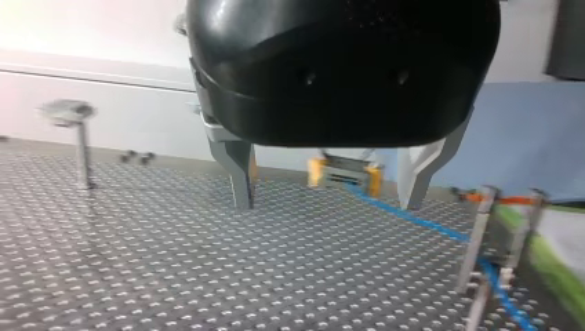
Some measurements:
So which is further, the surface at x=145, y=276 or the surface at x=177, y=133? surface at x=177, y=133
So which is further, the surface at x=562, y=119 or the surface at x=170, y=246? surface at x=562, y=119
So which is further, the surface at x=4, y=76 or the surface at x=306, y=185? surface at x=4, y=76
How far into the scene is the surface at x=86, y=273, counting from the camera, in inches? Round it. Leave out the unit. 15
